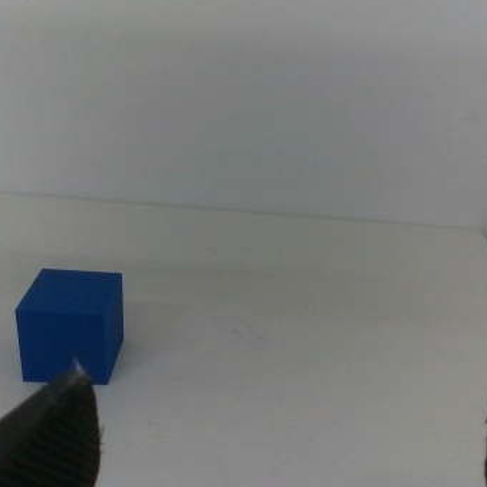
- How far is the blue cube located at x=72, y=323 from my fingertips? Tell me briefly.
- From the end effector fingertips to the blue cube located at x=72, y=323 it is 276 mm.
